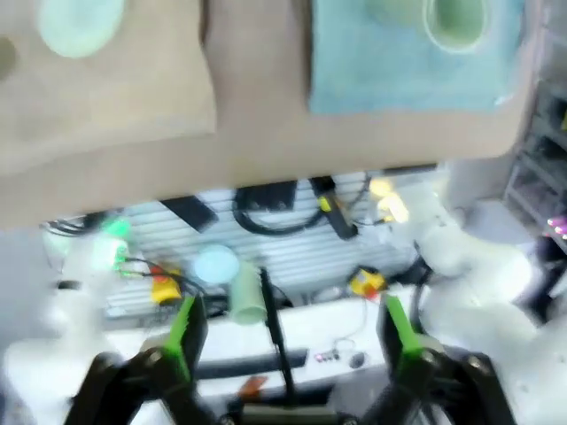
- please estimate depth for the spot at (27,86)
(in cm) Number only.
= 33.5
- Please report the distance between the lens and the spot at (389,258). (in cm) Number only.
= 97.5
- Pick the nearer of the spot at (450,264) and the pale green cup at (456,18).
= pale green cup at (456,18)
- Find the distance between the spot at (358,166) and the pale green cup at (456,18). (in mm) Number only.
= 314
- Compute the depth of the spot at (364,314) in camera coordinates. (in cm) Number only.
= 101.0
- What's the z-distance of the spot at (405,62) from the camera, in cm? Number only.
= 42.9
